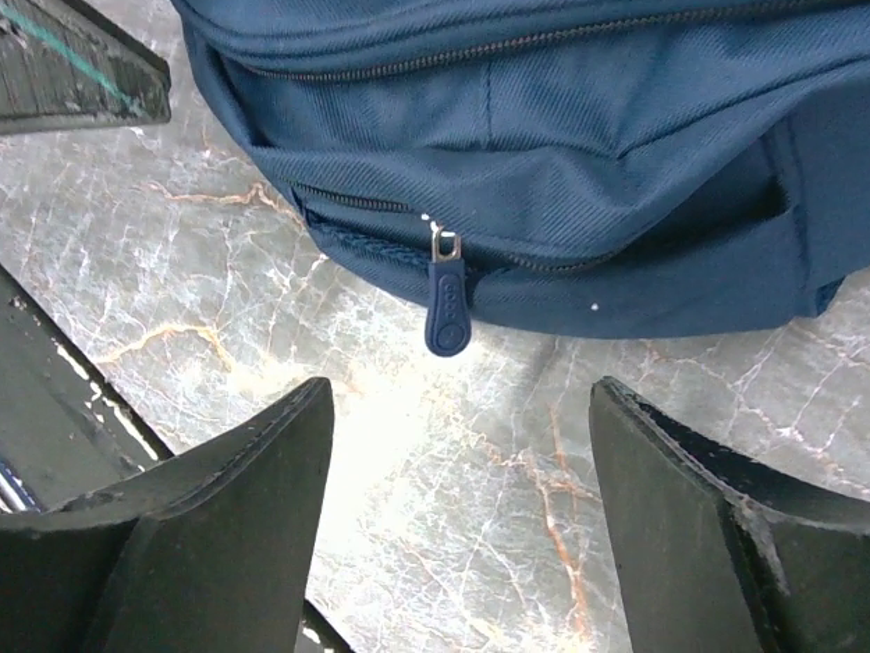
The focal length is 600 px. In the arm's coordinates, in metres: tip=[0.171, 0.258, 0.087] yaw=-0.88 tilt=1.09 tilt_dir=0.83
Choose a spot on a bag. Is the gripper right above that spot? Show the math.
Bag: at (599, 159)
Spot straight below the gripper: (517, 403)
Error right in the picture ~ 0.037 m
Error up in the picture ~ 0.049 m
Picture right, in the arm's axes = (cos(yaw), sin(yaw)) = (cos(-0.88), sin(-0.88)) = (0.637, -0.771)
Picture up, in the arm's axes = (-sin(yaw), cos(yaw)) = (0.771, 0.637)
Move = error right * picture right + error up * picture up = 0.037 * (0.637, -0.771) + 0.049 * (0.771, 0.637) = (0.061, 0.003) m
Target = tip + move = (0.171, 0.258) + (0.061, 0.003) = (0.232, 0.261) m
Length of the move = sqrt(0.061**2 + 0.003**2) = 0.061 m
Lined up (within 0.02 m)? 0.061 >= 0.02, so no
